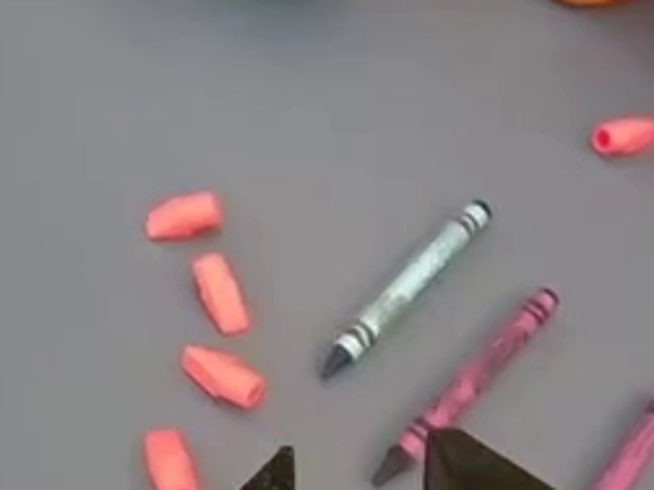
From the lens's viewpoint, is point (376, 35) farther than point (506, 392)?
Yes

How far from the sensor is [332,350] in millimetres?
268

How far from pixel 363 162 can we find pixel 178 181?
0.224 ft

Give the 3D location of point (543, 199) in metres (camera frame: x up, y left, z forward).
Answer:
(0.016, -0.079, 0.320)

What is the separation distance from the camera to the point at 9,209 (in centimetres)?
28.2

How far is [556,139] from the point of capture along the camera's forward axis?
0.338 metres

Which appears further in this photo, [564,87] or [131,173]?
[564,87]

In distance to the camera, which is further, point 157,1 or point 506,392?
point 157,1

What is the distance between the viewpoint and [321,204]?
303 millimetres

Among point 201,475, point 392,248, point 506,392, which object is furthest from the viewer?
point 392,248

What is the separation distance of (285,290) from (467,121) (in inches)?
4.29

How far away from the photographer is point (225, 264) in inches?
10.65

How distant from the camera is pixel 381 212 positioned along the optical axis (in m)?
0.305

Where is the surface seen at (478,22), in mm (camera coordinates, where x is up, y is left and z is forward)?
(93, -63, 373)

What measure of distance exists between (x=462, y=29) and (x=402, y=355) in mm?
162

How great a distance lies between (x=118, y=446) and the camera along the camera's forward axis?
0.784 ft

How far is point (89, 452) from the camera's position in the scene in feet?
0.775

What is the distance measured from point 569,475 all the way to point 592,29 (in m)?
0.208

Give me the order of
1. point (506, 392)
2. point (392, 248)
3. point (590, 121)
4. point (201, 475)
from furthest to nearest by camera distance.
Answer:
point (590, 121), point (392, 248), point (506, 392), point (201, 475)

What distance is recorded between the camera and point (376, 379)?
26.5 cm

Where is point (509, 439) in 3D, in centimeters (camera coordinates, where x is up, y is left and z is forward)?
(-6.0, -5.5, 25.9)

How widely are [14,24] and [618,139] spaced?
0.238 meters

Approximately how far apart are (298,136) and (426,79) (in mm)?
62
